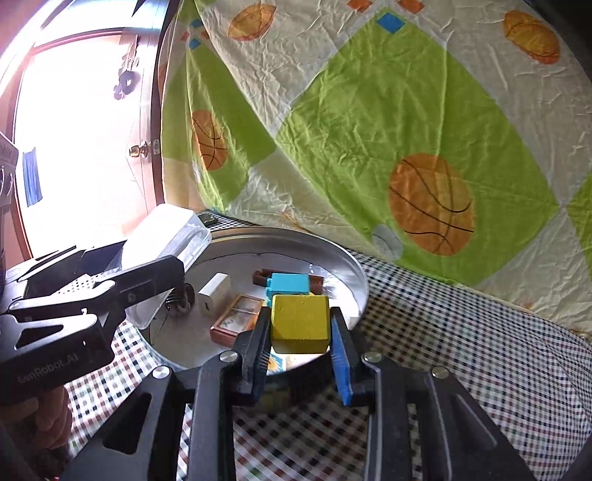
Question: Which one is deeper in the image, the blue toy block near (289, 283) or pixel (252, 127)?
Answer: pixel (252, 127)

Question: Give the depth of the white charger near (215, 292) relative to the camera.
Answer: about 0.249m

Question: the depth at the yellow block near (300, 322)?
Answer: about 0.107m

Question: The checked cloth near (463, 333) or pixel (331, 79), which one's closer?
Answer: the checked cloth near (463, 333)

